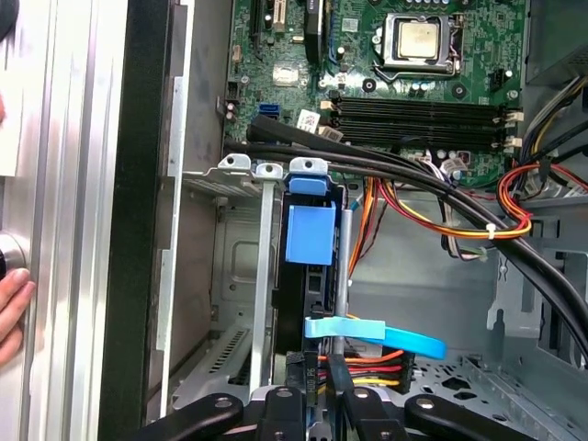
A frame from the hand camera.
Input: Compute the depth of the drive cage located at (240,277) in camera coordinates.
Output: The drive cage located at (240,277) lies at roughly 0.320 metres from the camera.
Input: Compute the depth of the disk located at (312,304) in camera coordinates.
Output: The disk located at (312,304) lies at roughly 0.164 metres from the camera.
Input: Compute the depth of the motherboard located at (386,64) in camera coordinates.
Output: The motherboard located at (386,64) lies at roughly 0.299 metres from the camera.
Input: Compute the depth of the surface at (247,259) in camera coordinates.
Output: The surface at (247,259) lies at roughly 0.320 metres from the camera.
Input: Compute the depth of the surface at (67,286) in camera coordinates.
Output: The surface at (67,286) lies at roughly 0.333 metres from the camera.
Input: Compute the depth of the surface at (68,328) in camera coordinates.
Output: The surface at (68,328) lies at roughly 0.332 metres from the camera.
